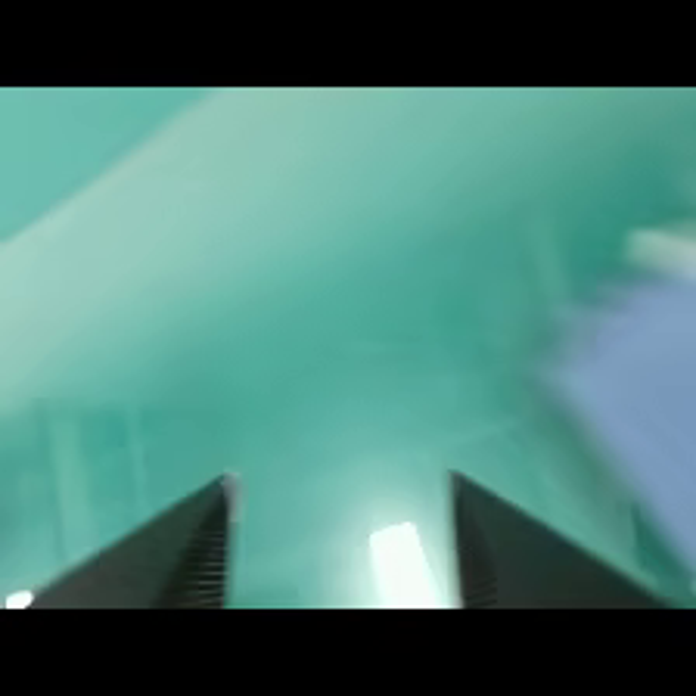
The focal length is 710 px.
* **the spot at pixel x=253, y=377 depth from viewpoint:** 0.53 metres
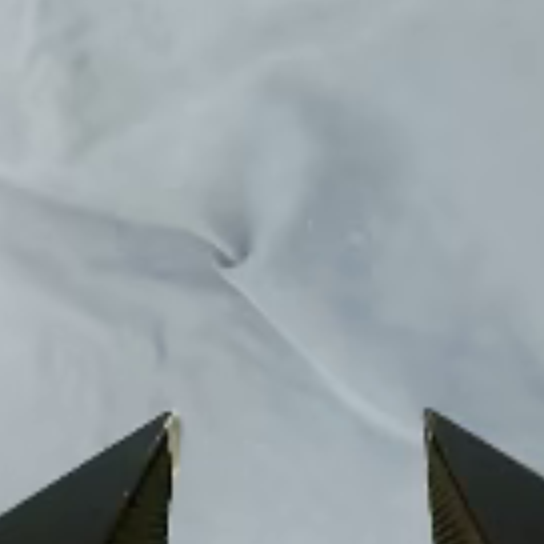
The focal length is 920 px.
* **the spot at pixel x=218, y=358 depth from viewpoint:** 0.39 metres
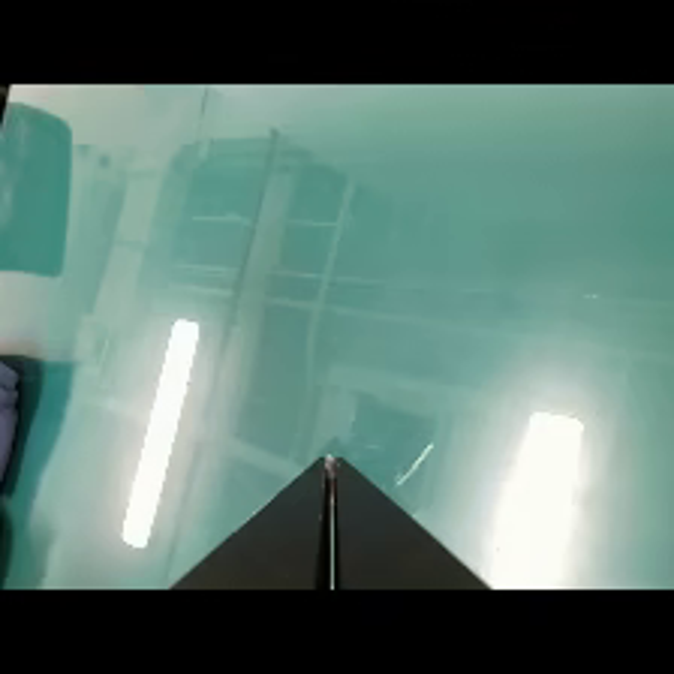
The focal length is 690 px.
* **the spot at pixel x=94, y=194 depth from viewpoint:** 0.65 metres
